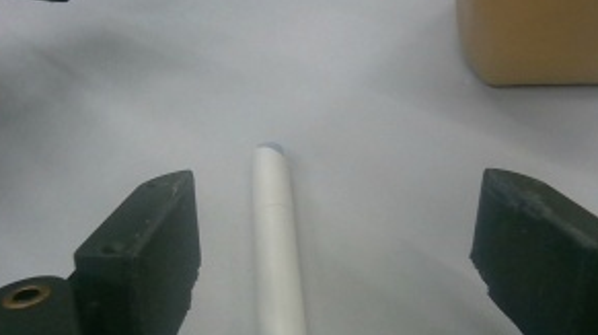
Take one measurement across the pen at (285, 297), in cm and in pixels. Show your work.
True span ≈ 1.2 cm
Edge pixels: (258, 301), (303, 296)
Apparent span = √((303 − 258)² + (301 − 296)²) = 45 px
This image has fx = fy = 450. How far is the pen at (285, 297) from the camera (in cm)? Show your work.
Depth = focal length × true span ÷ apparent span = 450 × 1.2 ÷ 45 = 12.0 cm
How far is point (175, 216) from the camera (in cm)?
8.6
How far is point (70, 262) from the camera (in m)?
0.153
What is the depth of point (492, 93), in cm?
15.6
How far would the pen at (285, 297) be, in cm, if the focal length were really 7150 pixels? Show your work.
Depth = focal length × true span ÷ apparent span = 7150 × 1.2 ÷ 45 = 190.7 cm
